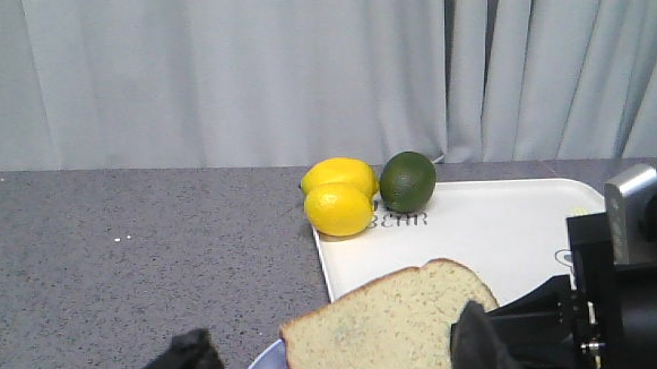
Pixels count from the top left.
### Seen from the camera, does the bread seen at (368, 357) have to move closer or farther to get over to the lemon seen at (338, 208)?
farther

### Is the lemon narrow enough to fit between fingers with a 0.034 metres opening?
no

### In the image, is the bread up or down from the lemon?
down

